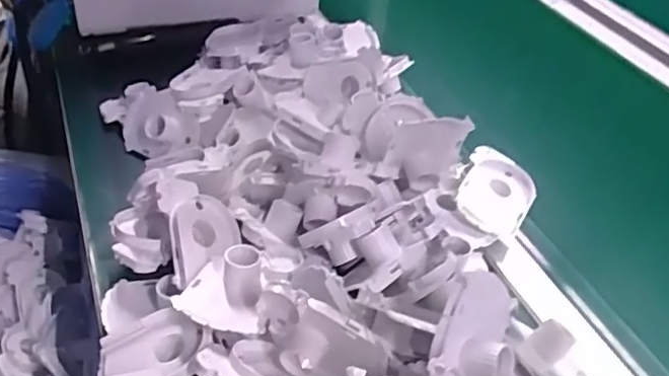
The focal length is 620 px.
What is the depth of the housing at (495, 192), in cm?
58.1
